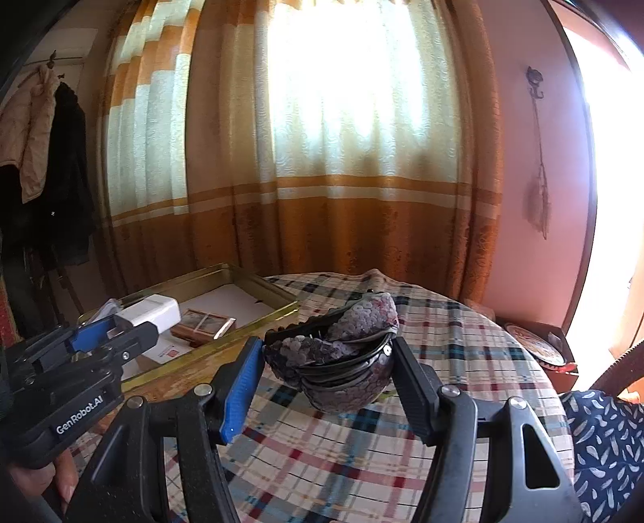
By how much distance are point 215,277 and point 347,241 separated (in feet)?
1.298

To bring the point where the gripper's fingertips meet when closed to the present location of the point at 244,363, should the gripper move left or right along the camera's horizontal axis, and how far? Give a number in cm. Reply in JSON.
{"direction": "left", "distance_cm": 3.4}

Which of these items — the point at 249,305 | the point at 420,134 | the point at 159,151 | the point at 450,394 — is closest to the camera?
the point at 450,394

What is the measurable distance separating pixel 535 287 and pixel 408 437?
32.49 inches

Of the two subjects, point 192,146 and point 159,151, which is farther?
point 159,151

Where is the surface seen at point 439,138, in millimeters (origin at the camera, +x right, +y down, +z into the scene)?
(297, -362, 520)

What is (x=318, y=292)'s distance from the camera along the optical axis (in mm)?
413

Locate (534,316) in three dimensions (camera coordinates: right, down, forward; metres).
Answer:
(0.781, 0.146, 0.670)

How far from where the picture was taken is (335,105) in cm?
56.2

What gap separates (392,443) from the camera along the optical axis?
0.161 meters

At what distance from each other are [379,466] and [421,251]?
610 mm

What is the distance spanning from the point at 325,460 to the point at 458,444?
0.146 metres

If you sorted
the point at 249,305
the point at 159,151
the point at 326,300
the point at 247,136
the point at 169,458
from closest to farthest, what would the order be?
the point at 169,458
the point at 249,305
the point at 326,300
the point at 247,136
the point at 159,151

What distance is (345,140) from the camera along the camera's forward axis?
59.5 cm

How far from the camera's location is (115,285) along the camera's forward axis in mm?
1208

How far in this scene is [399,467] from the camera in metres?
0.139

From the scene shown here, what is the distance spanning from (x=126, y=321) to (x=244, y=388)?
0.123 meters

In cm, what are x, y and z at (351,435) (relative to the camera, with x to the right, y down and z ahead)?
(2.2, 13.1, 17.5)

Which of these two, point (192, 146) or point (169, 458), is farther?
point (192, 146)

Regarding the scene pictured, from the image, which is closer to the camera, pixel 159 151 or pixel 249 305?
pixel 249 305

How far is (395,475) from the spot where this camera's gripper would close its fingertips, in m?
0.120

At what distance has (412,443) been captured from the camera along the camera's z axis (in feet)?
0.517

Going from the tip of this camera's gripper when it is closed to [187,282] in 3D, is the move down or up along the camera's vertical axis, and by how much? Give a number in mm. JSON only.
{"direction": "up", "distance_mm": 28}

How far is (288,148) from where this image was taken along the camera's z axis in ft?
2.067

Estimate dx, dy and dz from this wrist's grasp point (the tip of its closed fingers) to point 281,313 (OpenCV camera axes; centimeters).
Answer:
(-5.0, 0.5, 14.7)

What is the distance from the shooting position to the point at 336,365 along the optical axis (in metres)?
0.096

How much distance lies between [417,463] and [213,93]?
966mm
